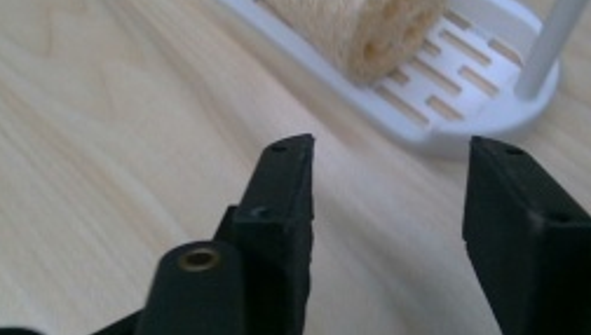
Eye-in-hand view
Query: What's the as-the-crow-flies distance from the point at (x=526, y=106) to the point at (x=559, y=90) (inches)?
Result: Close to 1.2 inches.
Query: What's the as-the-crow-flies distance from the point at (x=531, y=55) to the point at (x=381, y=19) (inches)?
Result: Close to 1.7 inches.
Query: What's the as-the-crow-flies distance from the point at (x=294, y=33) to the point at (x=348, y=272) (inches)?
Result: Close to 3.5 inches.
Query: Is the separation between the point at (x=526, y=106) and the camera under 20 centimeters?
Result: yes
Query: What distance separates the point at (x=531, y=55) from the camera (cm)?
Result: Depth: 13.7 centimeters.
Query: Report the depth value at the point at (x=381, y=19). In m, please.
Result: I'd estimate 0.149 meters.
